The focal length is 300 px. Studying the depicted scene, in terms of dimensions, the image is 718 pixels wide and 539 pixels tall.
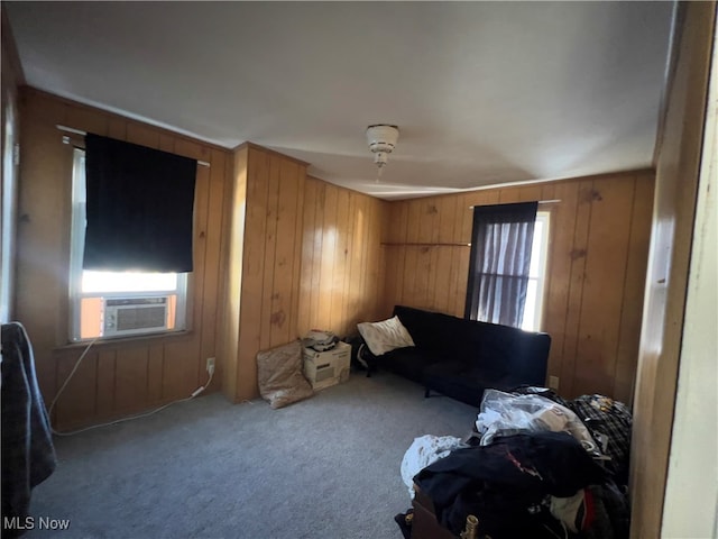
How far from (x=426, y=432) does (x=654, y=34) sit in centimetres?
260

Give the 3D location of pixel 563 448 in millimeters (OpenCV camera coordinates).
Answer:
(846, 740, 1233)

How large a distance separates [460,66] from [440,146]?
94cm

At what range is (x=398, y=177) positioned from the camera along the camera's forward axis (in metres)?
3.19

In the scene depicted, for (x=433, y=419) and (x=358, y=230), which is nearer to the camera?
(x=433, y=419)

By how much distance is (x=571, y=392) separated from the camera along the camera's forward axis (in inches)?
114

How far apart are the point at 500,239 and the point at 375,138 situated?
2.04m

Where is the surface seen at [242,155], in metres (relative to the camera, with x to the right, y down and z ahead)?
(-1.03, -1.01, 2.64)

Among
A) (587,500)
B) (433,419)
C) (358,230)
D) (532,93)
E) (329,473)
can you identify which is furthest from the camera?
(358,230)

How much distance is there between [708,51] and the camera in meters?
0.47

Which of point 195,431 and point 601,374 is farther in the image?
point 601,374

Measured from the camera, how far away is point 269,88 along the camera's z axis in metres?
1.64

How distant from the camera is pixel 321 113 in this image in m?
1.89

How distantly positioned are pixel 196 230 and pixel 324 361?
176 centimetres

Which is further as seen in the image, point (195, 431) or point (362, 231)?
point (362, 231)

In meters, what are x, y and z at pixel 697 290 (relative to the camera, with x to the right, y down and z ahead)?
(0.50, 0.03, 0.44)

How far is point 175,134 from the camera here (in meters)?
2.43

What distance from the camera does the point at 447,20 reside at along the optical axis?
3.60 feet

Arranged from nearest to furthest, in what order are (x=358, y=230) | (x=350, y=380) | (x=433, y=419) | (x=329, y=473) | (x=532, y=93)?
(x=532, y=93), (x=329, y=473), (x=433, y=419), (x=350, y=380), (x=358, y=230)

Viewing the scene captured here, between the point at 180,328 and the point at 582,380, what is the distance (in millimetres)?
3742

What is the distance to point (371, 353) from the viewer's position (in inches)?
137

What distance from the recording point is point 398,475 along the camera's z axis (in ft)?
6.36

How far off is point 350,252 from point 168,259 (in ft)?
7.31
